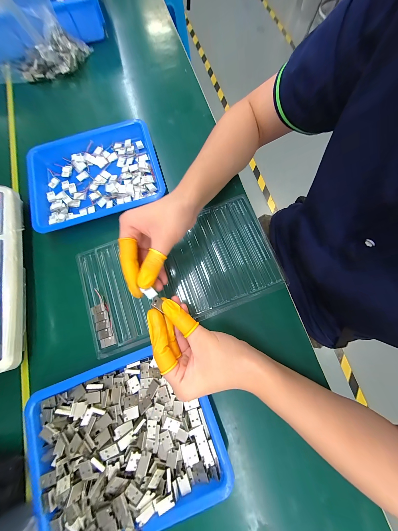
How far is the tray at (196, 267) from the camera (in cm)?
26.9
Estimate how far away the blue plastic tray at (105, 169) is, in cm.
30.9
